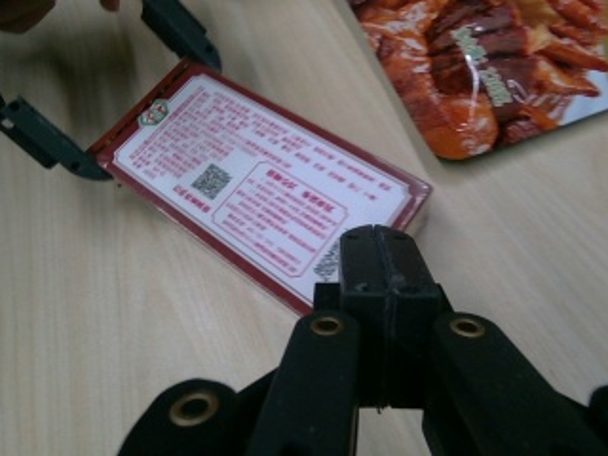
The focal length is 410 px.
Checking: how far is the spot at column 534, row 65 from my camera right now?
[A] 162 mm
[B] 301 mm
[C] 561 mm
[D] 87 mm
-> A
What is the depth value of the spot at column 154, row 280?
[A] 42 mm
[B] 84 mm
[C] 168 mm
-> C
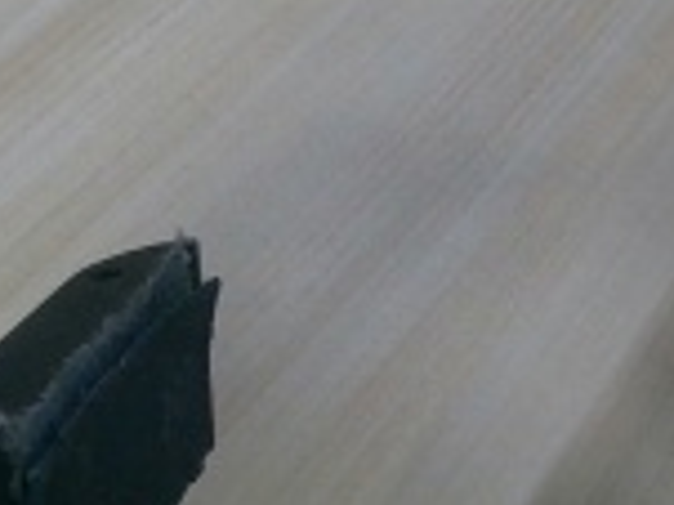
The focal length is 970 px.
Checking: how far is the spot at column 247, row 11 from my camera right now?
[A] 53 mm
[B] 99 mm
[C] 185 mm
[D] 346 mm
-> C
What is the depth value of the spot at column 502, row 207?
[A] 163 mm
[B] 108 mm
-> A
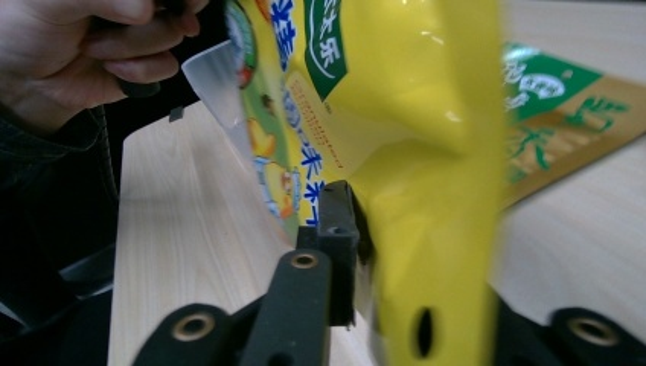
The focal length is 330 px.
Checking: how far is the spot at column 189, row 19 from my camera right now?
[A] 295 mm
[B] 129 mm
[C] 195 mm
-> C
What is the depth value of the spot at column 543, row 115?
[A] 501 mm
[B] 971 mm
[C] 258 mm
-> C
